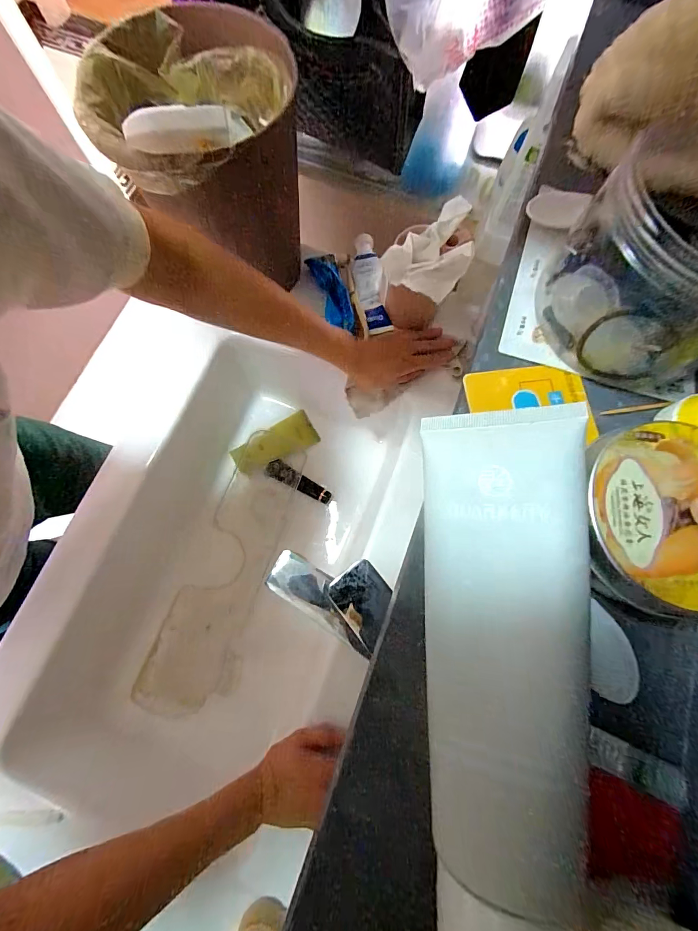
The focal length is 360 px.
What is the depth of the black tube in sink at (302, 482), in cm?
64.4
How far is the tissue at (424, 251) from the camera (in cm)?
44.8
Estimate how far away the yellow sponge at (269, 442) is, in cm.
65.4
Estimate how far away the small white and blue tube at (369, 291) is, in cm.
55.8
